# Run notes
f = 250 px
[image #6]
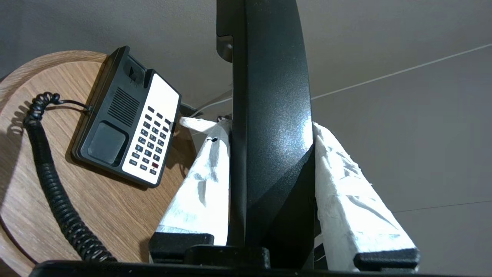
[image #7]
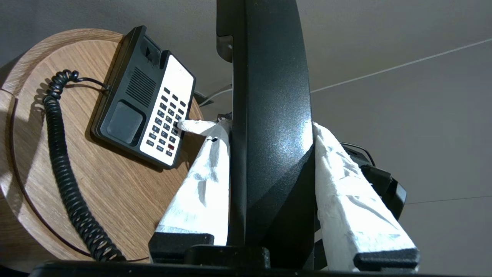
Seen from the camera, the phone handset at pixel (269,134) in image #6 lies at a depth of 9.6 centimetres.
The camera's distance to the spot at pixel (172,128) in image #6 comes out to 50.5 centimetres.
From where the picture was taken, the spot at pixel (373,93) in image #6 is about 92.7 centimetres away.
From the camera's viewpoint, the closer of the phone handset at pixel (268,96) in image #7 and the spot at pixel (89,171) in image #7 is the phone handset at pixel (268,96) in image #7.
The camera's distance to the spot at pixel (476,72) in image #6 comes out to 78.8 centimetres.
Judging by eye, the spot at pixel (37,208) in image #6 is 30.5 centimetres from the camera.
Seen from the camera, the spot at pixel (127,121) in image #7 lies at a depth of 38.5 centimetres.
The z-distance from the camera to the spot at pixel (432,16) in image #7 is 66.0 centimetres.
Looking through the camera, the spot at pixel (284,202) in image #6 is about 9.1 centimetres away.
